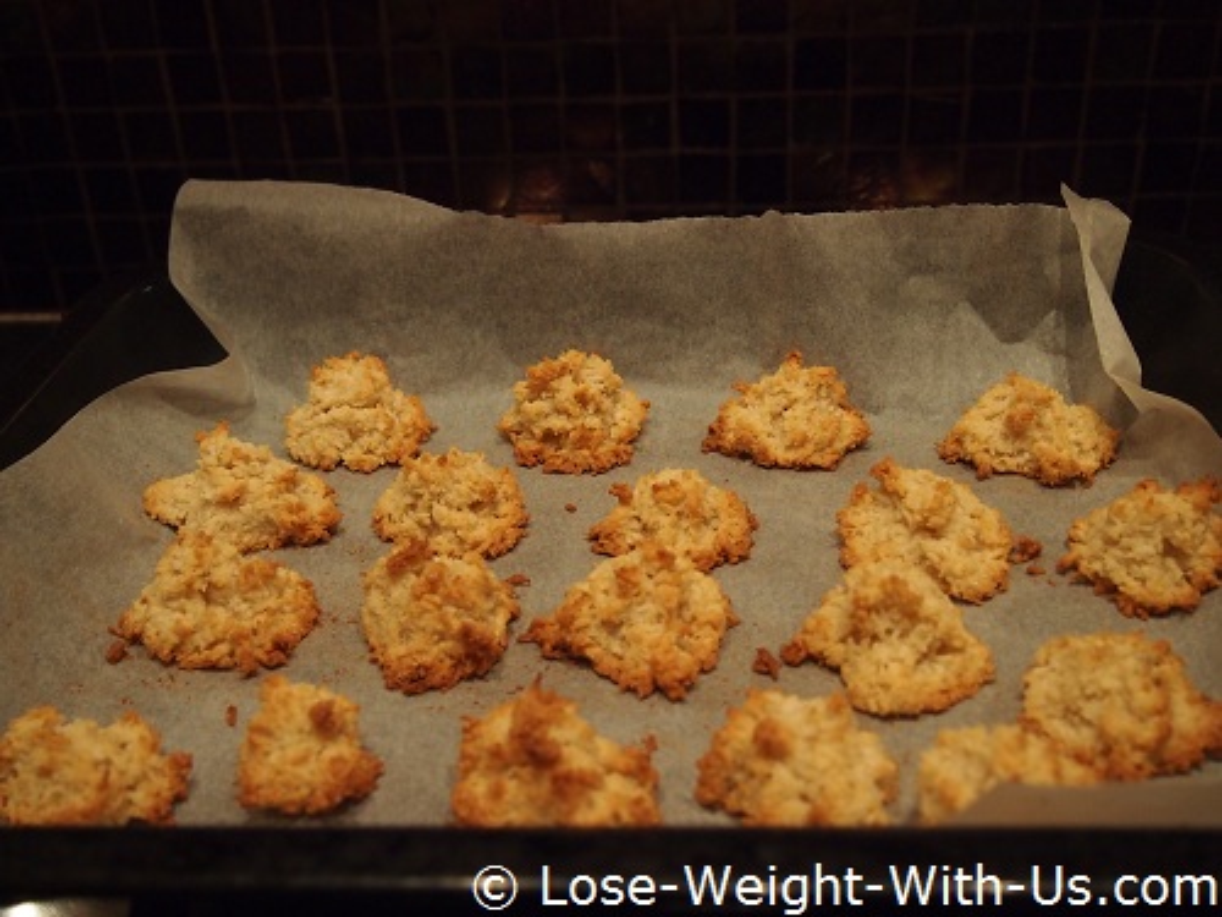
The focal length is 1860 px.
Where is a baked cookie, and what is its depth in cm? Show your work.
Pixel: (893, 641)
Edge pixels: (812, 612), (991, 678)
Size in the image = sqrt((991 - 812)**2 + (678 - 612)**2) = 191 px
Actual size ~ 5.0 cm
Depth = focal length * actual size / size in the image = 1860 * 5.0 / 191 = 48.7 cm
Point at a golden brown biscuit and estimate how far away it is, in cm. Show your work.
Pixel: (641, 622)
Edge pixels: (526, 632), (736, 617)
Size in the image = sqrt((736 - 526)**2 + (632 - 617)**2) = 211 px
Actual size ~ 5.6 cm
Depth = focal length * actual size / size in the image = 1860 * 5.6 / 211 = 49.4 cm
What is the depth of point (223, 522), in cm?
54.5
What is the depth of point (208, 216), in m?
0.591
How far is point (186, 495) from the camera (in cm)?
55.2
